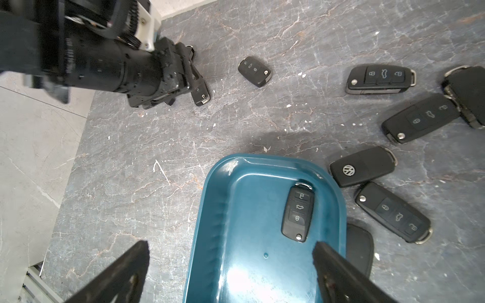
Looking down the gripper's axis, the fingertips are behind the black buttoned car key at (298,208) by 4.1 inches.
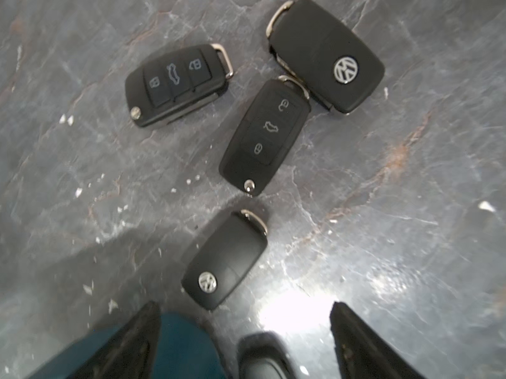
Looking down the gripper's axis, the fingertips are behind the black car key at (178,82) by 3.0 inches.
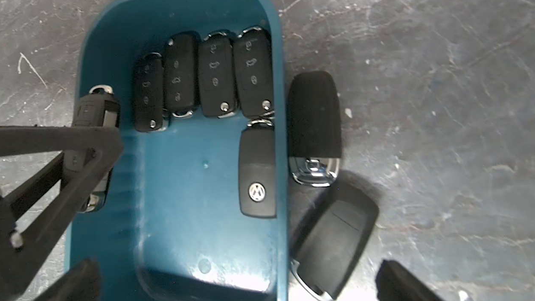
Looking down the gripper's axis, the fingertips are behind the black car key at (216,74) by 6.3 inches.
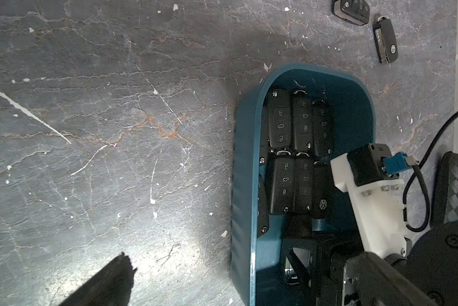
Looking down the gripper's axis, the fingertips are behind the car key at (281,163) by 6.3 inches.
